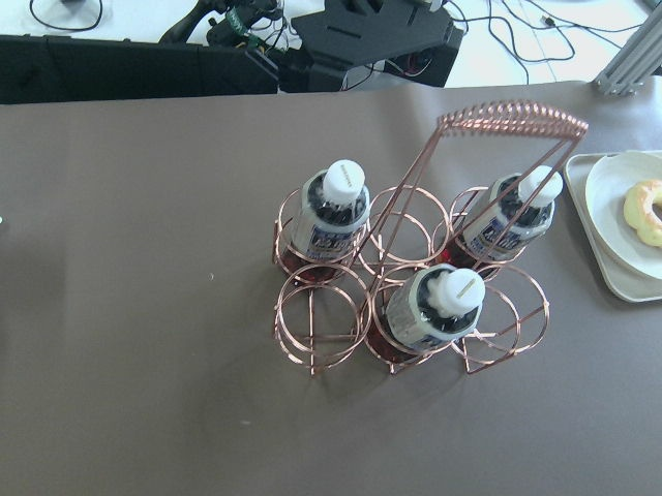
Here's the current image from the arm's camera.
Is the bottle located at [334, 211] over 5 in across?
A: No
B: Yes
A
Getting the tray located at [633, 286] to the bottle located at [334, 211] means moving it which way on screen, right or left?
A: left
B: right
A
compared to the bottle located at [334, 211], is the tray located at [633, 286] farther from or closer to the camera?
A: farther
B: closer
A
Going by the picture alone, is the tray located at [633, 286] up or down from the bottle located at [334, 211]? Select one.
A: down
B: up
A
